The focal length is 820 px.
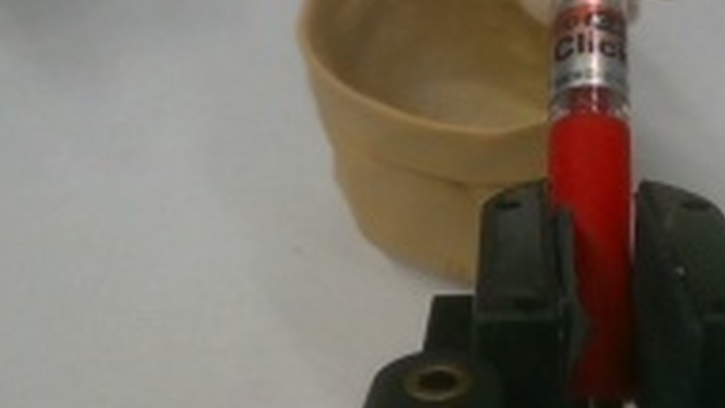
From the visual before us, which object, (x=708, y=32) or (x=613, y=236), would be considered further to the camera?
(x=708, y=32)

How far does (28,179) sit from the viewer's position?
283 mm

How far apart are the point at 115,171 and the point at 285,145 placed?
0.05 metres

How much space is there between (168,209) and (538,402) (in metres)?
0.21

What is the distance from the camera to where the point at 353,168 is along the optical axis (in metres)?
0.21

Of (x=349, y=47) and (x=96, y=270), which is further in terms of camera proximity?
(x=96, y=270)

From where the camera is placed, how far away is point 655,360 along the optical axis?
8.0cm

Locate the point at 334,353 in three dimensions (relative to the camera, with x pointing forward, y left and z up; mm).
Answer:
(236, 7, -42)

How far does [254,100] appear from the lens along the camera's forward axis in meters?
0.29

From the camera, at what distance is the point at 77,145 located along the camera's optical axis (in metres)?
0.29

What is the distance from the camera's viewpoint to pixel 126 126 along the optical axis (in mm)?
290

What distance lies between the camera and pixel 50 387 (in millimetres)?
243

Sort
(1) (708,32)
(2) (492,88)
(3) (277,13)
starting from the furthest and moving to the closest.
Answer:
(3) (277,13)
(1) (708,32)
(2) (492,88)

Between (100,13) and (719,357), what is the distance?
294 millimetres

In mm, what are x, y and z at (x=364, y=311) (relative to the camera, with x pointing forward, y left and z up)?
(241, -2, -31)

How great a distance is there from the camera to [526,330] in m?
0.07

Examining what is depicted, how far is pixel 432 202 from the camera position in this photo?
20.0 centimetres

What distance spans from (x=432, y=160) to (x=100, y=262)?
0.12 meters

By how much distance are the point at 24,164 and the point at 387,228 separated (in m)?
0.13

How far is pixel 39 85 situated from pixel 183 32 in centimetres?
5.1

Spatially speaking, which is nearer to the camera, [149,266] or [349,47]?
[349,47]

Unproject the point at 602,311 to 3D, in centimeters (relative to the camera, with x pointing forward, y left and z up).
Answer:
(8.9, -2.7, -1.2)

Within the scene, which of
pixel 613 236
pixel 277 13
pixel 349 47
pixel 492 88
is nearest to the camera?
pixel 613 236
